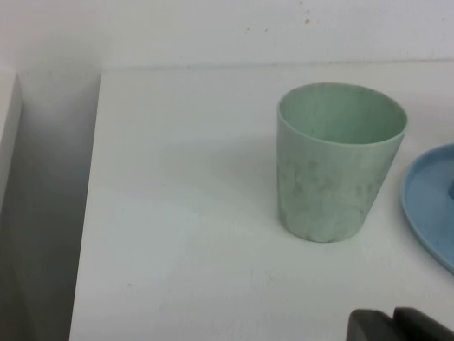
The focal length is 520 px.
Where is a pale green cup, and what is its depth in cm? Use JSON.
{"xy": [338, 159], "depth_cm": 30.9}
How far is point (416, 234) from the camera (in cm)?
36.6
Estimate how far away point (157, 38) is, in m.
0.590
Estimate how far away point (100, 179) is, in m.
0.441
